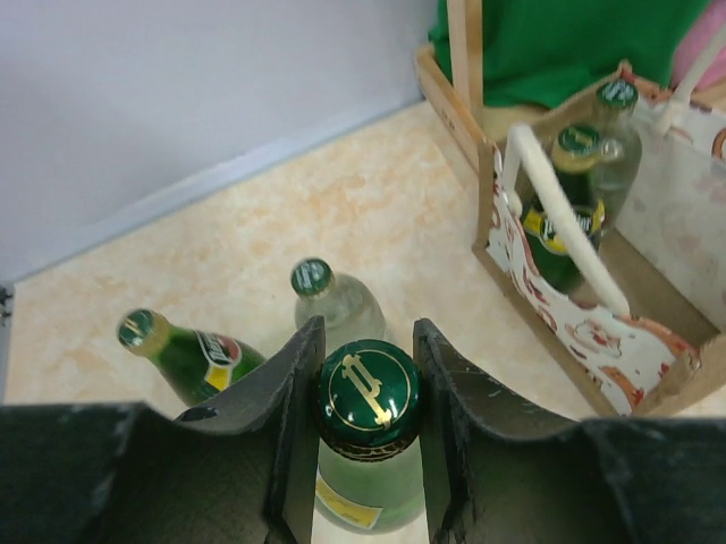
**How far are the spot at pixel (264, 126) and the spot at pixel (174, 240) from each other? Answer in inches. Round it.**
The direct distance between the spot at pixel (264, 126) and the spot at pixel (174, 240) works out to 7 inches.

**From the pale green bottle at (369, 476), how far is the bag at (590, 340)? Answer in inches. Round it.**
The segment joining the pale green bottle at (369, 476) and the bag at (590, 340) has a length of 9 inches.

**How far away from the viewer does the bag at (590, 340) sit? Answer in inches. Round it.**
The picture puts the bag at (590, 340) at a depth of 12 inches.

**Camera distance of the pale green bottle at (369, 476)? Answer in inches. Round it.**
The distance between the lens and the pale green bottle at (369, 476) is 5 inches.

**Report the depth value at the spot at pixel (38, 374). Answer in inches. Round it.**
Seen from the camera, the spot at pixel (38, 374) lies at a depth of 20 inches.

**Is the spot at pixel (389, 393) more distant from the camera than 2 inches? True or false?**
True

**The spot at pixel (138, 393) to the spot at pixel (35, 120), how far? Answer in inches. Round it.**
The actual distance between the spot at pixel (138, 393) and the spot at pixel (35, 120) is close to 12 inches.

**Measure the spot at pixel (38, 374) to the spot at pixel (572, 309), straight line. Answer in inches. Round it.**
The actual distance between the spot at pixel (38, 374) and the spot at pixel (572, 309) is close to 22 inches.

